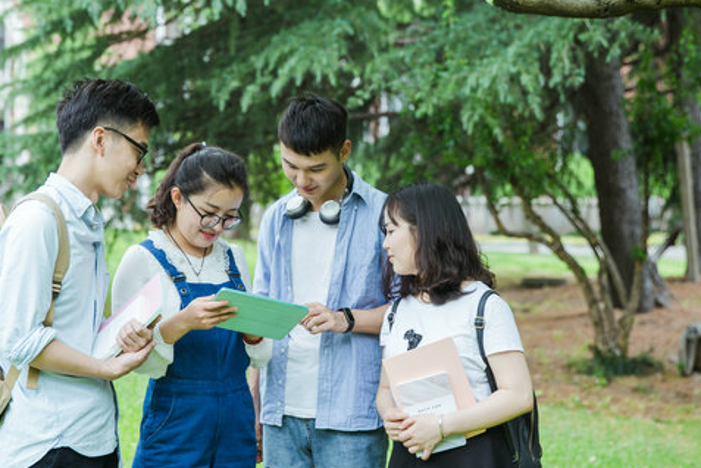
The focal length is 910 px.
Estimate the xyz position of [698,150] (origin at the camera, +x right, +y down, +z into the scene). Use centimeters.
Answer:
(512, -122, 1347)

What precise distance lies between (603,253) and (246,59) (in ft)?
12.6

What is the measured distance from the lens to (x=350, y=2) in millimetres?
7754

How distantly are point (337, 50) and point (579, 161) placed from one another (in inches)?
215

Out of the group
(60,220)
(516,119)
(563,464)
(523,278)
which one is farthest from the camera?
(523,278)

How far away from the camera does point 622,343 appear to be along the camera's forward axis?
8.80 metres

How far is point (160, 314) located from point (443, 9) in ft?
20.7

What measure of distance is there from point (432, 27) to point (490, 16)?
73 centimetres

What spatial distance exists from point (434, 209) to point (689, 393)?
6428 mm

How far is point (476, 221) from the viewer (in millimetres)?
32488

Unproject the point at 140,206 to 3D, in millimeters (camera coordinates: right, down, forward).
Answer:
(-2063, -267, 8859)

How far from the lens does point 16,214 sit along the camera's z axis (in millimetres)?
2324

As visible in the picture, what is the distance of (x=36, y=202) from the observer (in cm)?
234

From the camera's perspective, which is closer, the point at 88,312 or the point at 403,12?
the point at 88,312

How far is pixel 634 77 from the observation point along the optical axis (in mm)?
9816

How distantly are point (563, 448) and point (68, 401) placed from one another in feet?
16.0

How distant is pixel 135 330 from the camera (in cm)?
240

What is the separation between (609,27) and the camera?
7.04 m

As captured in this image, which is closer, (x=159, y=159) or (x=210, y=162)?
(x=210, y=162)

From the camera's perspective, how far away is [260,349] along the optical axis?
2935 millimetres

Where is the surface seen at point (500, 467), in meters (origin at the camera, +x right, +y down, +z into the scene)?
(0.45, 0.70, 2.72)

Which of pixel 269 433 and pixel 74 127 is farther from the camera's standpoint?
pixel 269 433

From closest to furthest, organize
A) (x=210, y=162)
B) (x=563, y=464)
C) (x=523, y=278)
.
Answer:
(x=210, y=162) → (x=563, y=464) → (x=523, y=278)
